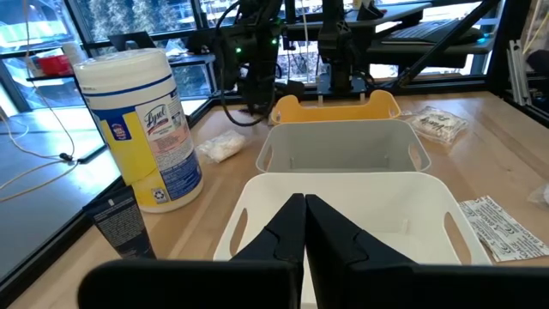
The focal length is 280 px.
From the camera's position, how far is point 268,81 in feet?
1.785

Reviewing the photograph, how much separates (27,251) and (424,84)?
835 mm

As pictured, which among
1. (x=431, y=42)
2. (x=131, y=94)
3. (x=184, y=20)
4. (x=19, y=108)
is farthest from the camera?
(x=19, y=108)

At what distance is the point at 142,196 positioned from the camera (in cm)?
38.7

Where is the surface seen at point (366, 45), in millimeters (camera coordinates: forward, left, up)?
(952, -309, 384)

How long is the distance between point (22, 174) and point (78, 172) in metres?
0.585

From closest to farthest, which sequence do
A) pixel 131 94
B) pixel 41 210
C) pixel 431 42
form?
1. pixel 131 94
2. pixel 431 42
3. pixel 41 210

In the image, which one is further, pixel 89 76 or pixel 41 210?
pixel 41 210

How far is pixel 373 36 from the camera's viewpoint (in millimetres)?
984

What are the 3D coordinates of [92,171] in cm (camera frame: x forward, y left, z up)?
(232.9, 156.3, -11.8)

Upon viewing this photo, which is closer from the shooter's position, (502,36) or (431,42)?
(502,36)

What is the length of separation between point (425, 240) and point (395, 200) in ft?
0.172

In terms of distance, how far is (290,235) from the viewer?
70 millimetres

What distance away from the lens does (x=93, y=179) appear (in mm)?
2204

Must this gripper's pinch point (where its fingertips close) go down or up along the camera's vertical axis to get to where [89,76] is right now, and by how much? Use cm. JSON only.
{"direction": "up", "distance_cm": 10.8}

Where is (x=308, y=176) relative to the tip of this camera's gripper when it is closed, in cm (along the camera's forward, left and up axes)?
(18.1, -2.3, -0.1)

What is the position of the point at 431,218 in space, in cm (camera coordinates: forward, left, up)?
(27.2, -15.2, -6.0)

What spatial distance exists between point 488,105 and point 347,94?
0.306 meters

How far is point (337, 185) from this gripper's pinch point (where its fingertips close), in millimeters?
187

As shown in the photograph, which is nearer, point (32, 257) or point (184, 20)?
point (32, 257)

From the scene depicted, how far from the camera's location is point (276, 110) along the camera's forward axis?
501 millimetres

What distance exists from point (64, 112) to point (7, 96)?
2.398 feet

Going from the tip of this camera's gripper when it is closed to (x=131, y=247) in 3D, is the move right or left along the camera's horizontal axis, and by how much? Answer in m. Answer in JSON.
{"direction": "left", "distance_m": 0.166}

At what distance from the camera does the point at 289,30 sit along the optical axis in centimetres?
115.3

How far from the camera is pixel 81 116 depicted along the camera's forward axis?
366.5 cm

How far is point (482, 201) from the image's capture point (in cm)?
34.6

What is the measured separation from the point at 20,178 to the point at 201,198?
113.32 inches
